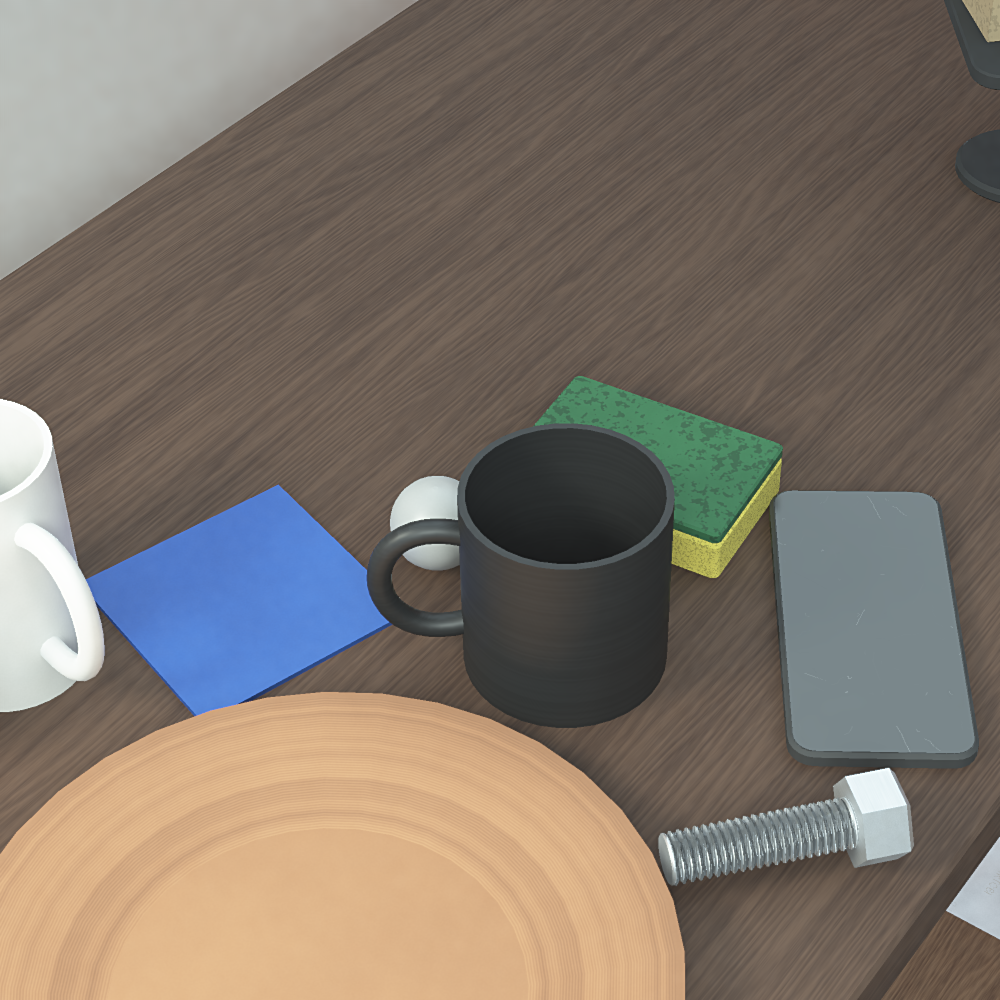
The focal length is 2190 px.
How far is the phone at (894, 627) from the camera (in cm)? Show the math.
Physical size ≈ 7.4 cm
Opposite edges: (778, 636), (959, 622)
Size in the image = √((959 - 778)² + (636 - 622)²) = 182 px
Depth = focal length · physical size / size in the image = 2190 · 7.4 / 182 = 89.0 cm
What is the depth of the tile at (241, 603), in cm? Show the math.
Physical size ≈ 10.0 cm
Opposite edges: (140, 654), (346, 551)
Size in the image = √((346 - 140)² + (654 - 551)²) = 230 px
Depth = focal length · physical size / size in the image = 2190 · 10.0 / 230 = 95.2 cm
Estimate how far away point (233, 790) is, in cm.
82.8
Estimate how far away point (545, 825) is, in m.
0.809
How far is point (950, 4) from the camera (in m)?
1.078
